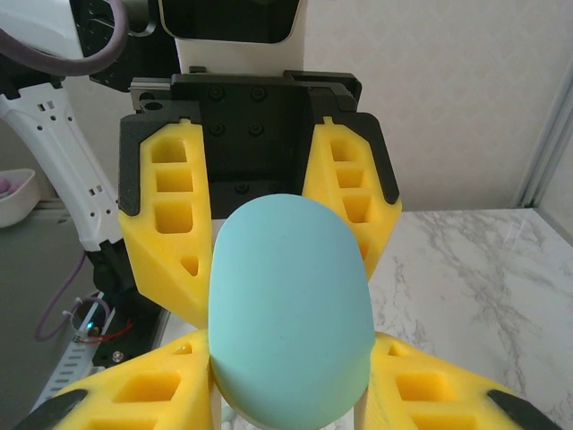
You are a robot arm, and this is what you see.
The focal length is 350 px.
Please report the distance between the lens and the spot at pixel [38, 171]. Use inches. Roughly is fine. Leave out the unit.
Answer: 31
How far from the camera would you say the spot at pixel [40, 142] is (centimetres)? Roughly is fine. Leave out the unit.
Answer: 39
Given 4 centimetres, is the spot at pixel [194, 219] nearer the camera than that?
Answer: No.
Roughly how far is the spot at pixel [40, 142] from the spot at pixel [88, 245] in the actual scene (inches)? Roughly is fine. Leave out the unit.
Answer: 5
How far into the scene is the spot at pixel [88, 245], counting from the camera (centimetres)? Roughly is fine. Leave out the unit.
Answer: 43
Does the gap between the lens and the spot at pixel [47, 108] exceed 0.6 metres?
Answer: No.
